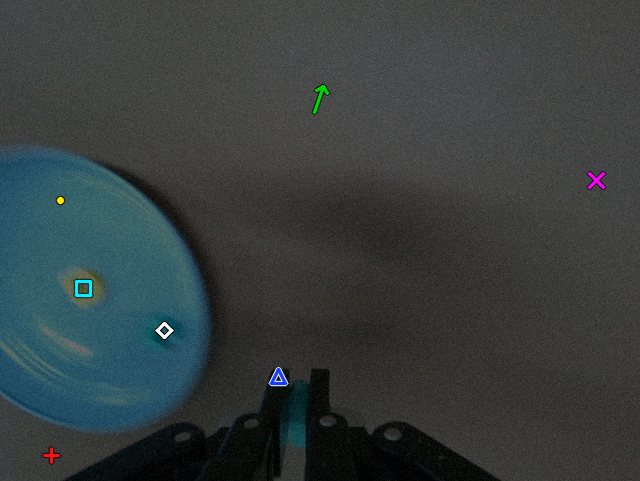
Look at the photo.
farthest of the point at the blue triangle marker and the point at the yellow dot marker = point at the yellow dot marker
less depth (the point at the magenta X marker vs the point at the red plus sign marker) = point at the magenta X marker
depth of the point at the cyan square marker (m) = 0.267
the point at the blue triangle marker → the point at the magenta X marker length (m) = 0.199
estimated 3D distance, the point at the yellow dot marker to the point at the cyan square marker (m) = 0.061
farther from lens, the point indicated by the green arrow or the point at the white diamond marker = point at the white diamond marker
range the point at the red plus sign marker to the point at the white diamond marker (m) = 0.182
